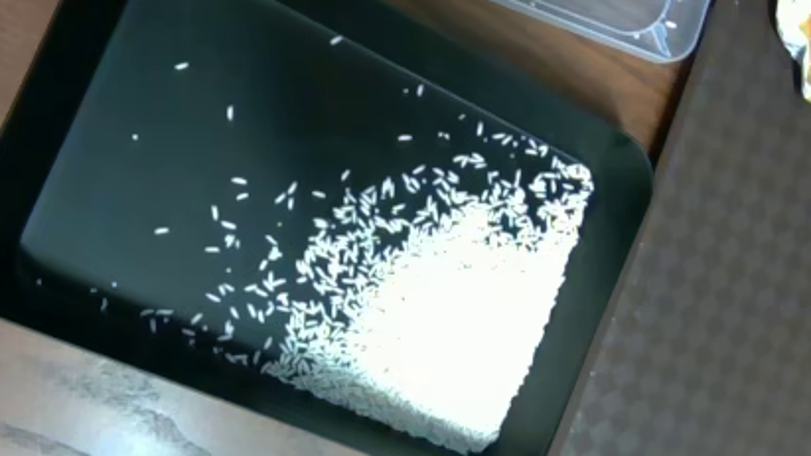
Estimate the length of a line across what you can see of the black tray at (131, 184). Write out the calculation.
Real size ~ 30.1 cm
Opposite edges: (23, 83), (598, 319)
Apparent size = sqrt((598 - 23)**2 + (319 - 83)**2) = 622 px
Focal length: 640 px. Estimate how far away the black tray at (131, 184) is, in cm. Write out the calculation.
Distance from the camera = focal length * real size / apparent size = 640 * 30.1 / 622 = 31.0 cm
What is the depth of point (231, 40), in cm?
30.3
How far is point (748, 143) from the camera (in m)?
0.366
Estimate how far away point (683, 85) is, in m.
0.359
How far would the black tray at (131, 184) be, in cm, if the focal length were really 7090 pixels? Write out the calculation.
Distance from the camera = focal length * real size / apparent size = 7090 * 30.1 / 622 = 343.1 cm
